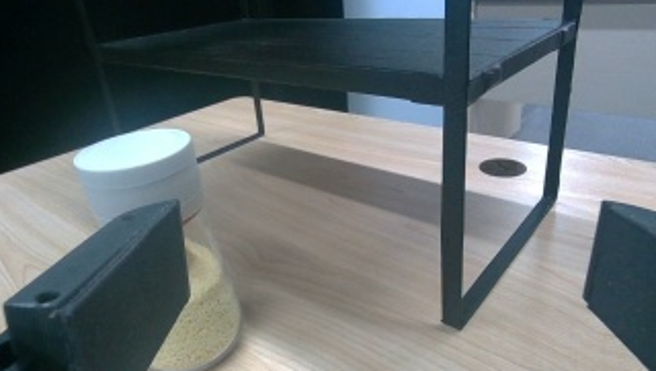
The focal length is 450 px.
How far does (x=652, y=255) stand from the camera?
79 millimetres

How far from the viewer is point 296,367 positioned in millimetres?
259

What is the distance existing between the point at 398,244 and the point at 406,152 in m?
0.216

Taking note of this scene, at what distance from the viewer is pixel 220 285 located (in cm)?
25.7

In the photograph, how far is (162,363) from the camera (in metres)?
0.254

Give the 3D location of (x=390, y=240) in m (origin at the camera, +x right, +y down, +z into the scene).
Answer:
(0.053, 0.047, 0.374)

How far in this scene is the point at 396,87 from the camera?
0.777ft

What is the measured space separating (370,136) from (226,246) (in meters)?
0.310

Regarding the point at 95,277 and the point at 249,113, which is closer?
the point at 95,277

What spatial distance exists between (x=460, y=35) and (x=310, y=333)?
19.7 cm

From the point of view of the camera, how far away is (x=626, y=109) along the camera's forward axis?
4.716 feet

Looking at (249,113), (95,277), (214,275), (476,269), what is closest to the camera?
(95,277)

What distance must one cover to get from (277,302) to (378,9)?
1.678 metres

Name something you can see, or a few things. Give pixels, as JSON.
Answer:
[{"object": "two-tier black metal shelf", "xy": [322, 52]}]

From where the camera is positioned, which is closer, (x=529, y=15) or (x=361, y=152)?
(x=361, y=152)

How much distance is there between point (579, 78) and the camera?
4.884ft

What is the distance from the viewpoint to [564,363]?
0.241m

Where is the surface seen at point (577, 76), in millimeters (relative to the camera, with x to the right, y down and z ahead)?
(859, -375, 1497)
